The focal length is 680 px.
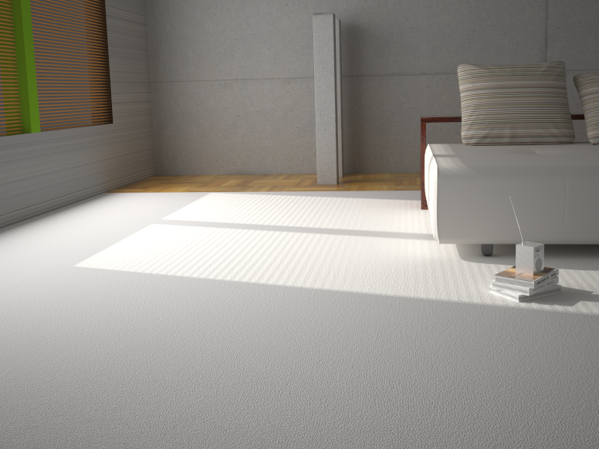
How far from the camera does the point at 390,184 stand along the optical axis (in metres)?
6.72

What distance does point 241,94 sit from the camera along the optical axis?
25.4ft

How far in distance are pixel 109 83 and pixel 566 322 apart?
589cm

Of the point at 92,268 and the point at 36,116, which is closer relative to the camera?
the point at 92,268

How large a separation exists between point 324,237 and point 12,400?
98.3 inches

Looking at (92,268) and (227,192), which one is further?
(227,192)

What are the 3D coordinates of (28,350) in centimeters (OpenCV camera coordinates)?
(-101, 47, 263)

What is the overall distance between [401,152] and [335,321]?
5.03 m

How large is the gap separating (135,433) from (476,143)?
353 cm

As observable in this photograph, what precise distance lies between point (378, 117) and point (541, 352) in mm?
5407

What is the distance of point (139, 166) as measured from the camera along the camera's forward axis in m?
7.61

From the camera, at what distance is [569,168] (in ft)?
11.7

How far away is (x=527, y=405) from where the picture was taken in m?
2.03

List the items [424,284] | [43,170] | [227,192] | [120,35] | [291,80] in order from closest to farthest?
[424,284] → [43,170] → [227,192] → [120,35] → [291,80]

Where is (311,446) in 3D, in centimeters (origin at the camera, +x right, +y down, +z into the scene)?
(3, 59, 186)

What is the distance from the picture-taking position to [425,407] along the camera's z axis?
2045 mm

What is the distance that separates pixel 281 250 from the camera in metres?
4.10

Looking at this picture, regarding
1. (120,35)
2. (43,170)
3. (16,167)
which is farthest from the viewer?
(120,35)

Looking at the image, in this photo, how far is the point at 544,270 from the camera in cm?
311

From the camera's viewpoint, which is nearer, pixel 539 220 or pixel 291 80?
pixel 539 220

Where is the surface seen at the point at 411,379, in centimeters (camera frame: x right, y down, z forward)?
(37, 50, 225)

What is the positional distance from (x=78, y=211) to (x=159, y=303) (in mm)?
2854

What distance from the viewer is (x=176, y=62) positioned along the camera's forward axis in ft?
25.6
